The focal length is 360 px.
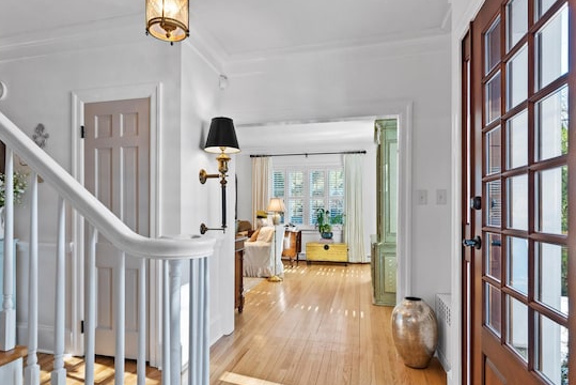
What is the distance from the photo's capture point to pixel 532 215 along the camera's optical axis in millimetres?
1226

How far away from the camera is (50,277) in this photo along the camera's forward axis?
2.71m

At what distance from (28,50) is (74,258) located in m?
1.71

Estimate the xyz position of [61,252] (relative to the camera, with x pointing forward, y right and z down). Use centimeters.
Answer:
(112, -74, 20)

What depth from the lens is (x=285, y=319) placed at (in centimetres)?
366

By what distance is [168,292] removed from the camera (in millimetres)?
1058

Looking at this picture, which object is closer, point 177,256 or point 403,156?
point 177,256

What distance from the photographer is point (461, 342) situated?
1930mm

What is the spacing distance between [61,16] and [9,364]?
2.39 meters

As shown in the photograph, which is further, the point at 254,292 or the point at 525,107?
the point at 254,292

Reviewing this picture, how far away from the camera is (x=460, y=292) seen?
6.43 ft

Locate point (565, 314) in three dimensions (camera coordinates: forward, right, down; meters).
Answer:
(1.04, 0.77, 0.34)

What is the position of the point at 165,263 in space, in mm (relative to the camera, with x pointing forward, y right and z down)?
(1073, -378, 218)

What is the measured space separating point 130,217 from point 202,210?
1.86ft

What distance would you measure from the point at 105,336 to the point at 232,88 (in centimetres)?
232

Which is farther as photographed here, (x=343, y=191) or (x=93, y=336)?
(x=343, y=191)

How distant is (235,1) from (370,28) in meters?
1.06

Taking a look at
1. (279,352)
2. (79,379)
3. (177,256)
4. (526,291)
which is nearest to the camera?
(177,256)

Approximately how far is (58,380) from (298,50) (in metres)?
2.83

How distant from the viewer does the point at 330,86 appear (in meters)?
3.10

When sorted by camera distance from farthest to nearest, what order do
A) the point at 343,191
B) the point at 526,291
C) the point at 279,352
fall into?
the point at 343,191
the point at 279,352
the point at 526,291

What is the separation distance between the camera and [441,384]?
7.73ft

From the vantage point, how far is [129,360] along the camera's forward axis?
258 cm
